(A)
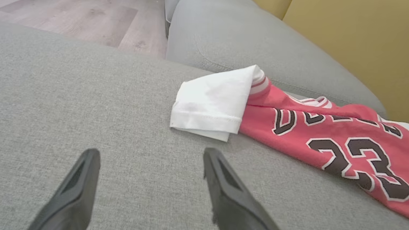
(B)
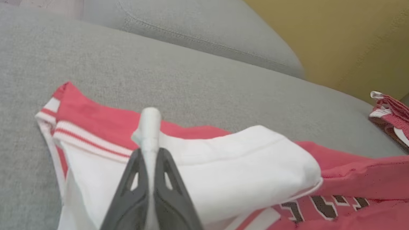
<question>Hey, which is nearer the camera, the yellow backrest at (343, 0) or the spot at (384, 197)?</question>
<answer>The spot at (384, 197).</answer>
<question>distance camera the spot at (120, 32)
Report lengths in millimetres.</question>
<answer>343 mm.</answer>
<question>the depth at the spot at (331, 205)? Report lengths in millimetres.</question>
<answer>242 mm.</answer>
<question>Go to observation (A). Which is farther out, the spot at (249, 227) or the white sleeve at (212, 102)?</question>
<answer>The white sleeve at (212, 102).</answer>
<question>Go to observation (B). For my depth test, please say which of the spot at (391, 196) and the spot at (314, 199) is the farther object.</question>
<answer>The spot at (391, 196).</answer>
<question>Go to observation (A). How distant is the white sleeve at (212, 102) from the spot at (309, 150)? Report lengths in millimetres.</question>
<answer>109 mm.</answer>
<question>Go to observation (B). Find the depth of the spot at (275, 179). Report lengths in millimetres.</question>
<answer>138 mm.</answer>
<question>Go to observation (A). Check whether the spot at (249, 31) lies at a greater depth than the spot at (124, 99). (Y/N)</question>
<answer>Y.</answer>
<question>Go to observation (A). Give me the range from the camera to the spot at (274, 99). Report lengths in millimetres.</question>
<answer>319 mm.</answer>
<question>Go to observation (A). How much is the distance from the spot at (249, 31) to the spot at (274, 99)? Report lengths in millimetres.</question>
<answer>605 mm.</answer>
